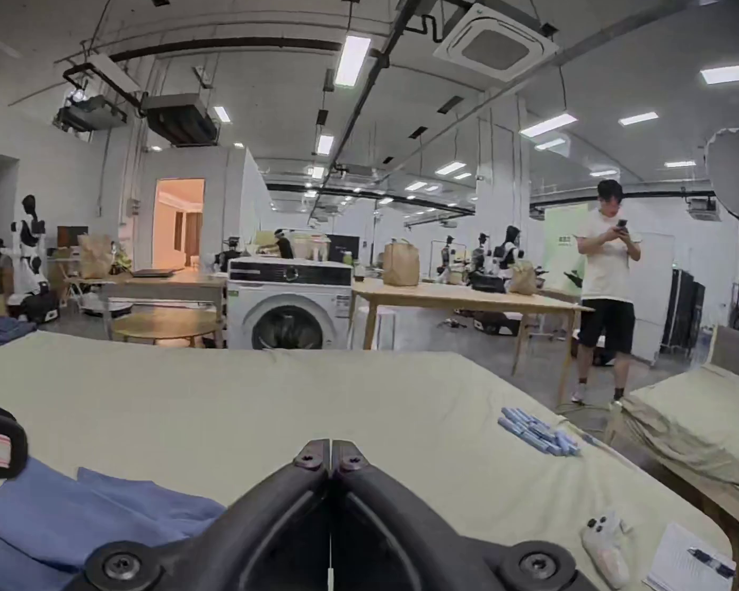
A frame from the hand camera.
Say which is more distant from the camera: the spot at pixel (276, 383) or the spot at pixel (164, 232).
the spot at pixel (164, 232)
Say which is more distant from the camera: the spot at pixel (483, 342) or the spot at pixel (358, 439).
the spot at pixel (483, 342)
Say which is more distant from the camera: the spot at pixel (255, 187) or the spot at pixel (205, 215).
the spot at pixel (255, 187)
Range to the spot at pixel (331, 276)? Roughly is fine.
1.4 metres
